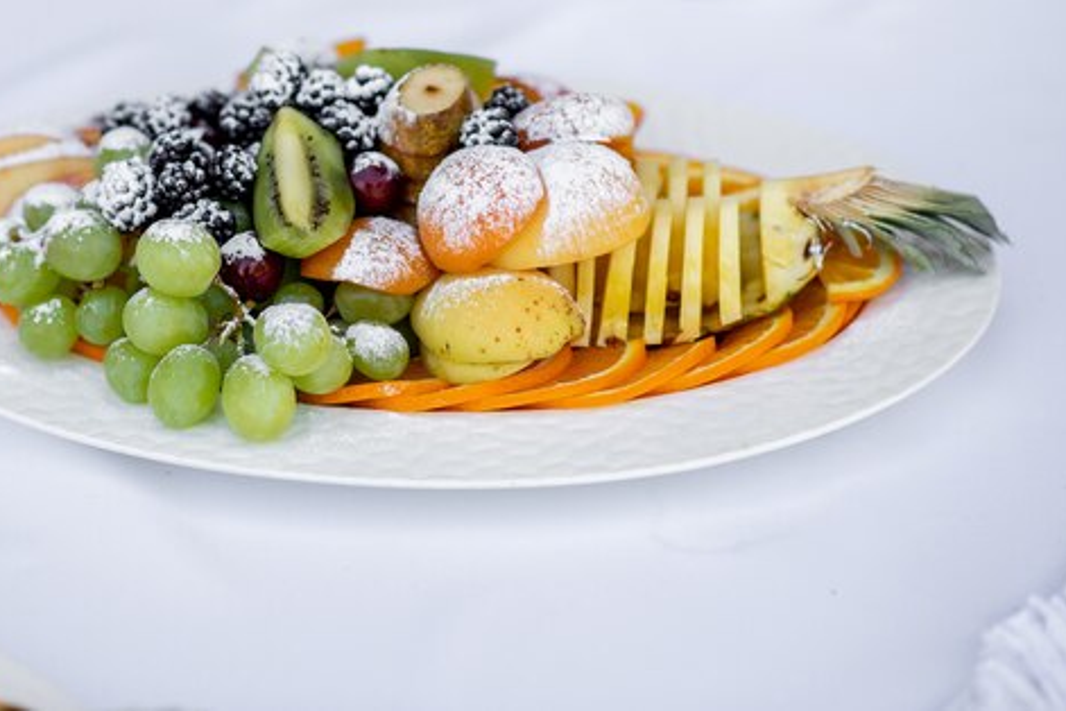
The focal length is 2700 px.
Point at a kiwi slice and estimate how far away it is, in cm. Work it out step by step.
Pixel: (299, 186)
Edges: (295, 109), (306, 257)
Span in pixels = sqrt((306 - 295)^2 + (257 - 109)^2) = 148 px
True span: about 4.9 cm
Depth = focal length * true span / span in pixels = 2700 * 4.9 / 148 = 89.4 cm
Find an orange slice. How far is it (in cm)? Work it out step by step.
Pixel: (478, 388)
Edges: (358, 404), (569, 365)
Span in pixels = sqrt((569 - 358)^2 + (404 - 365)^2) = 215 px
True span: about 7.1 cm
Depth = focal length * true span / span in pixels = 2700 * 7.1 / 215 = 89.2 cm
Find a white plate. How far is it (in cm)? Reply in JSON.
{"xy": [451, 440], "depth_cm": 85.9}
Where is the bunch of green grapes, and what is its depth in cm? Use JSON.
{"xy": [182, 320], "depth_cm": 87.8}
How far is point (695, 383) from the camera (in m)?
0.886
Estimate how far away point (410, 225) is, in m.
0.925
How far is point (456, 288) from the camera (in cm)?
89.0
